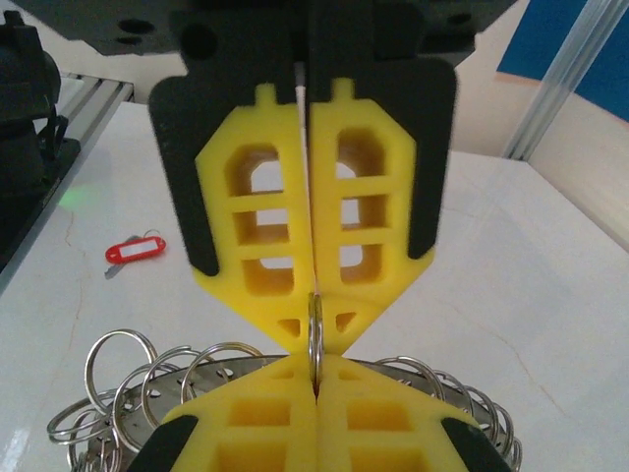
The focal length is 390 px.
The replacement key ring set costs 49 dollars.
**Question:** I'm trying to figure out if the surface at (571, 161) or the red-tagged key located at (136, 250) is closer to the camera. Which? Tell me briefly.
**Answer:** The red-tagged key located at (136, 250) sits closer.

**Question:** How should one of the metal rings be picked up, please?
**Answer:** Pinch it gently by its edge.

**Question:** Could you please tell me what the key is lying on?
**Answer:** The key is lying on a white tabletop.

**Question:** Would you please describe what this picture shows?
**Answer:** Yellow and black gripper fingers hold a metal ring above a pale table, with more metal rings below and a key with a red tag off to the left.

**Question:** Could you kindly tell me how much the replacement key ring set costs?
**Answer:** The replacement key ring set costs 49 dollars.

